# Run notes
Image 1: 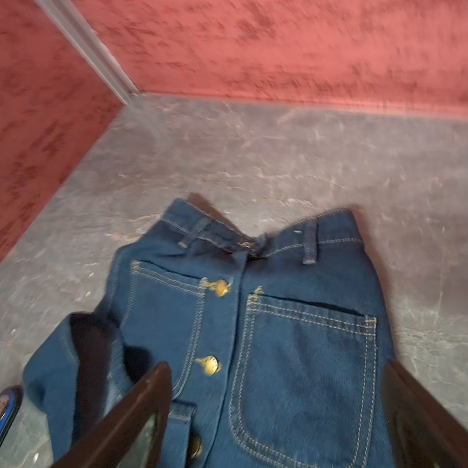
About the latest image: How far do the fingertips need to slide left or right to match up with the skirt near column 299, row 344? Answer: right: 3.0cm
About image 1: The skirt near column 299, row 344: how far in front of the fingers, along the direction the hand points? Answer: about 12.1cm
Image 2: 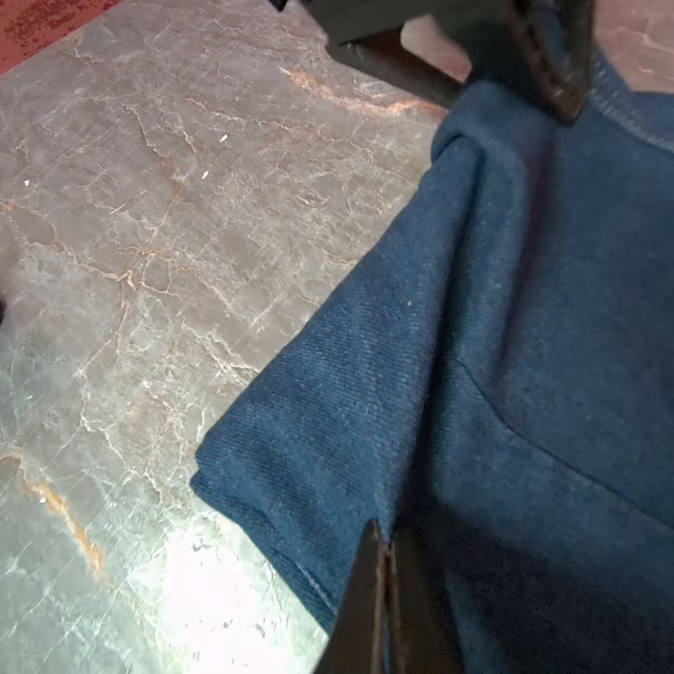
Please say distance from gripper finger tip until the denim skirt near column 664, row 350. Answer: about 10.3cm
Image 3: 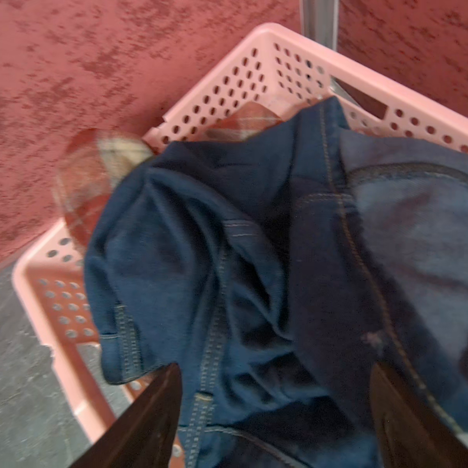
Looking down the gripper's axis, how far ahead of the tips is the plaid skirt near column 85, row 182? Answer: about 14.3cm
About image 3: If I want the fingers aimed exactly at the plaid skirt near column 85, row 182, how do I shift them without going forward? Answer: left: 14.7cm and up: 2.2cm
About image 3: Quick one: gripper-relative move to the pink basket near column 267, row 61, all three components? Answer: left: 0.0cm, up: 11.0cm and forward: 28.7cm
